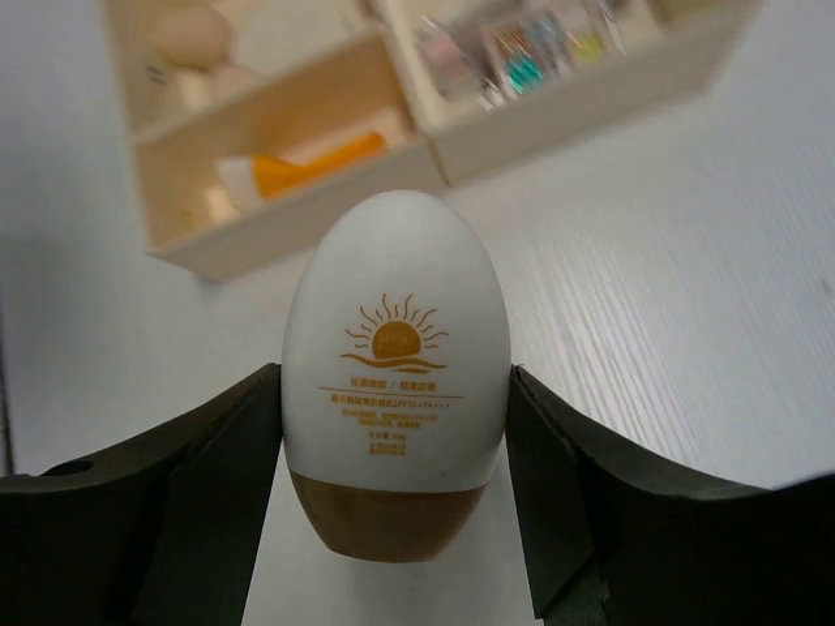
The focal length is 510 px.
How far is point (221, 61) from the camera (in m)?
0.37
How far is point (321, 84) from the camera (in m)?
0.30
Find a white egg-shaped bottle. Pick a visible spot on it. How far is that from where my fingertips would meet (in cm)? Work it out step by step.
Where the fingertips would meet: at (396, 377), depth: about 14.9 cm
White egg-shaped bottle: at (395, 359), depth: about 12.0 cm
Forward = object depth - fingertip depth = 12.0 - 14.9 = -2.9 cm
Right of the fingertips: about 0.1 cm
Down from the fingertips: about -0.8 cm
Straight-line distance = sqrt(forward^2 + right^2 + down^2) = sqrt((-2.9)^2 + 0.1^2 + (-0.8)^2) = 3.0 cm
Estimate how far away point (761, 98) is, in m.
0.29
